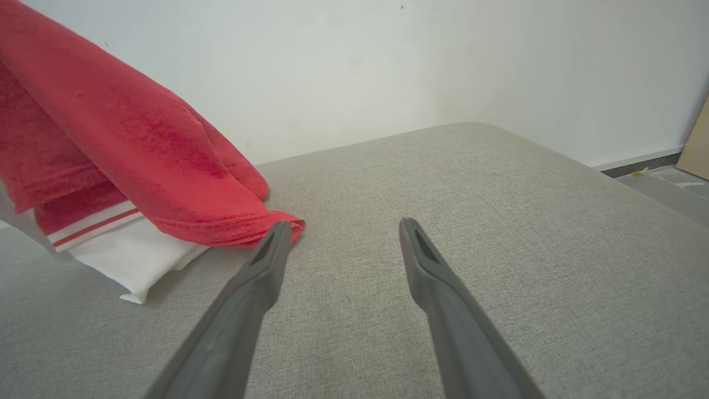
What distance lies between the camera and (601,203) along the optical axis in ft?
0.836

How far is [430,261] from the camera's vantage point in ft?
0.287

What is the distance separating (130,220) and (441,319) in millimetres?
283

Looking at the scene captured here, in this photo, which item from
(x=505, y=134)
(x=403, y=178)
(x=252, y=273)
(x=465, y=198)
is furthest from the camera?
(x=505, y=134)

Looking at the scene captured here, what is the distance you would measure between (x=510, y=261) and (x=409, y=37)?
546 millimetres

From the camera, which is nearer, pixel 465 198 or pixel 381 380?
pixel 381 380

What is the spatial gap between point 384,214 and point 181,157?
0.647 feet

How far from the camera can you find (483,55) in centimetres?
60.1

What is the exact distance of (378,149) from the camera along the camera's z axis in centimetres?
43.5

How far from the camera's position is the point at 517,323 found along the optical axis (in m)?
0.177

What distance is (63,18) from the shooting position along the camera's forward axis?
0.462 m

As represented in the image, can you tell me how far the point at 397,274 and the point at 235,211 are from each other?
0.161 metres

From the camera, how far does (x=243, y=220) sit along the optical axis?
250mm

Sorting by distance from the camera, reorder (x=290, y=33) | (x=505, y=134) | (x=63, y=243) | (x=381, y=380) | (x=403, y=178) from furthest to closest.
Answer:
1. (x=290, y=33)
2. (x=505, y=134)
3. (x=403, y=178)
4. (x=63, y=243)
5. (x=381, y=380)

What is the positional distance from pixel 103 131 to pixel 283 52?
0.453 metres

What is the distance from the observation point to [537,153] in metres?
0.364

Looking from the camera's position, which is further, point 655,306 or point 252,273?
point 655,306

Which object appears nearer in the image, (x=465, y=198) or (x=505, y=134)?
(x=465, y=198)

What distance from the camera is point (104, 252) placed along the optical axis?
21.7cm

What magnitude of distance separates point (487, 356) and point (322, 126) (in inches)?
25.30

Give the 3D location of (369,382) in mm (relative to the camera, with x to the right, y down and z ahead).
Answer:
(8, 99, 163)

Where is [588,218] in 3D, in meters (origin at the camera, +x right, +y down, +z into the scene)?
(0.211, -0.002, 0.241)

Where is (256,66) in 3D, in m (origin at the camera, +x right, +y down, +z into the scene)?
(-0.206, -0.321, 0.559)
